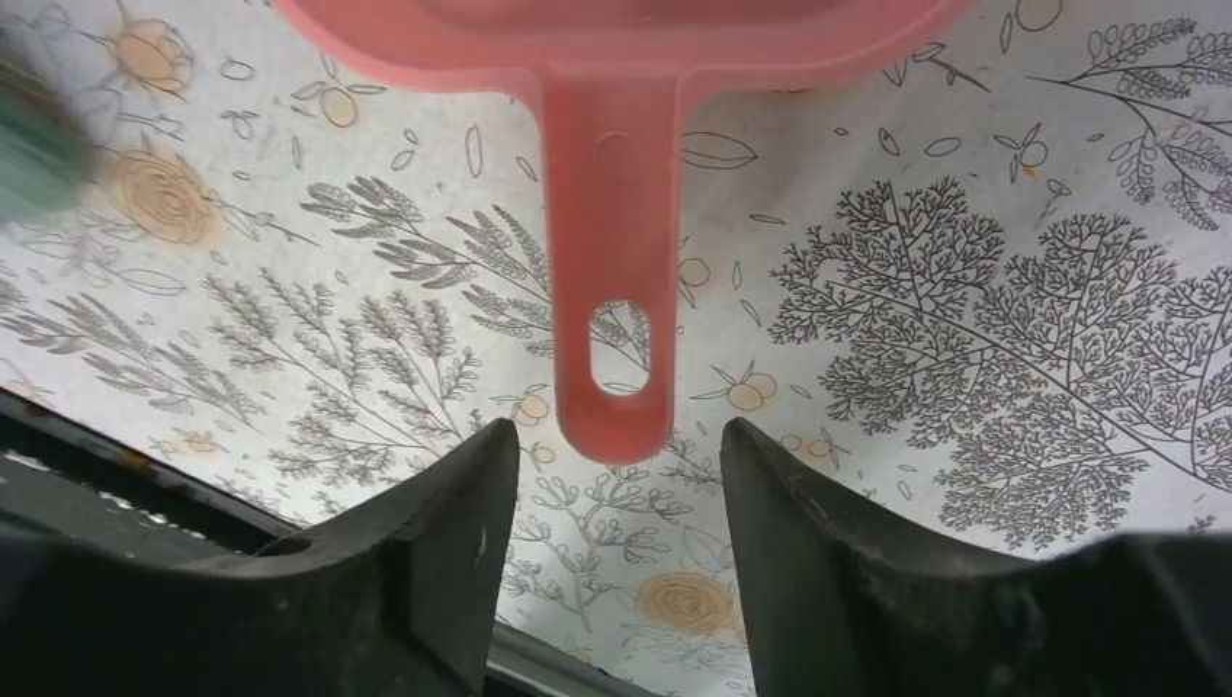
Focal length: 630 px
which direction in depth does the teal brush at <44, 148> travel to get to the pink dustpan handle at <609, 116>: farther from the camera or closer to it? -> closer
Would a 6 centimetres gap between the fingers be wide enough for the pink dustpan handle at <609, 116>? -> Yes.
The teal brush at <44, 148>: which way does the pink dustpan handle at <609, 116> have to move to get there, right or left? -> left
